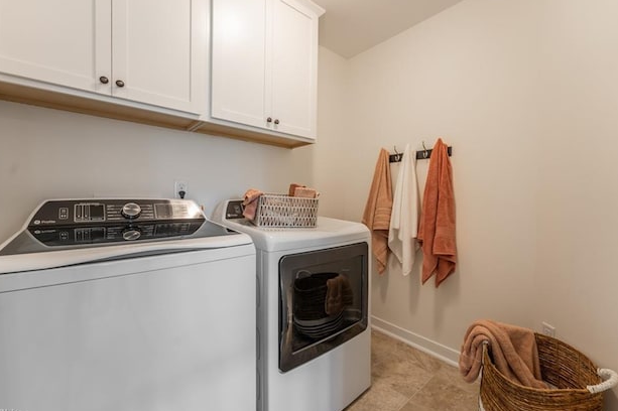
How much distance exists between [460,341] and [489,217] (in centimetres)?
90

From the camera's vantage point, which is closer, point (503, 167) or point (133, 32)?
point (133, 32)

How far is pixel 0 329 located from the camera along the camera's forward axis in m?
0.66

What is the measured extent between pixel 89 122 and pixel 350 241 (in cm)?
147

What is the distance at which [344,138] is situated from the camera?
8.43 feet

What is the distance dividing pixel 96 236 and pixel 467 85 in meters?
2.25

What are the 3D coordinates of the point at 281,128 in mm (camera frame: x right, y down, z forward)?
(-174, -495, 1669)

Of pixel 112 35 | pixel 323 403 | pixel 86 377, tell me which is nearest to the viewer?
pixel 86 377

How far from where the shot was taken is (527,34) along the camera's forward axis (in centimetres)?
150

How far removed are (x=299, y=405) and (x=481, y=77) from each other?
7.17 ft

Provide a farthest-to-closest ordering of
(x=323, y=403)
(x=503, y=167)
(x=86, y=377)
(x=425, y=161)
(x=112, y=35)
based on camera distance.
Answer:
(x=425, y=161), (x=503, y=167), (x=323, y=403), (x=112, y=35), (x=86, y=377)

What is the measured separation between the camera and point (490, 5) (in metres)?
1.65

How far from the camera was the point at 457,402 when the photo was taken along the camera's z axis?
1.49 m

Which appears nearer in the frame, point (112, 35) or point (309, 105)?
point (112, 35)

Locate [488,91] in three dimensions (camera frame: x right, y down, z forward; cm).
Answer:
(116, -74, 167)

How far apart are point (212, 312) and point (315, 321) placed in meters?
0.53

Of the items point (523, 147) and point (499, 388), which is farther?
point (523, 147)

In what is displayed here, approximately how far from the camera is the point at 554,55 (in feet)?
4.39

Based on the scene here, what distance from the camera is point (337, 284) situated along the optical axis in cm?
138

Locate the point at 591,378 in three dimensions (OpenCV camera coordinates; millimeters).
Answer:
(1208, 739, 1114)

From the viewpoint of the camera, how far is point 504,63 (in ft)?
5.23

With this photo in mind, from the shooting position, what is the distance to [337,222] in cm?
168

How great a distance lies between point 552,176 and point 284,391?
172 centimetres
